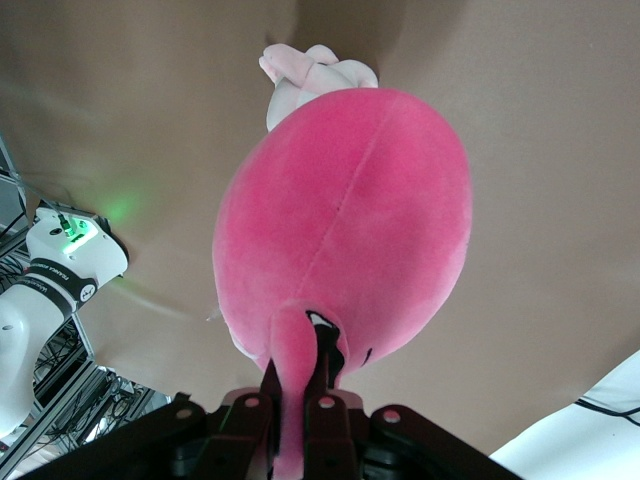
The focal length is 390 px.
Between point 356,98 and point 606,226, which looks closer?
point 356,98

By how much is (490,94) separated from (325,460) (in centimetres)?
45.8

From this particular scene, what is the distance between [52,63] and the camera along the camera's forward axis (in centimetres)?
60.0

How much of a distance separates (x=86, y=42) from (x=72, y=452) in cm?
64.2

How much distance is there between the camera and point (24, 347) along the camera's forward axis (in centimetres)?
68.5

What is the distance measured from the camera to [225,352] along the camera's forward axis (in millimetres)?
1028

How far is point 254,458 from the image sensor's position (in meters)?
0.090

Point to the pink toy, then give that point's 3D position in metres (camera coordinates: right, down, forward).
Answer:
(349,219), at (0.011, -0.010, 0.163)

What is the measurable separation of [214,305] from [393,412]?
835mm

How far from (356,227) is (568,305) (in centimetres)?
58.1

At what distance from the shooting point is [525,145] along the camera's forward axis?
467 mm

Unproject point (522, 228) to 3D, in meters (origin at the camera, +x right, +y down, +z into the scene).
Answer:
(0.279, -0.022, 0.540)

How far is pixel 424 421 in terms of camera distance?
0.356ft

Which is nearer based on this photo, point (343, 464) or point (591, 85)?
point (343, 464)

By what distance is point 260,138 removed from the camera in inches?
22.52

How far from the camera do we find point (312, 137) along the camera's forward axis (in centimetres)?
17.5

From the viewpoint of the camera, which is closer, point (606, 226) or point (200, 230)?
point (606, 226)

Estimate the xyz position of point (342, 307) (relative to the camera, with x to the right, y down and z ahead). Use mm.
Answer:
(8, 25, 154)
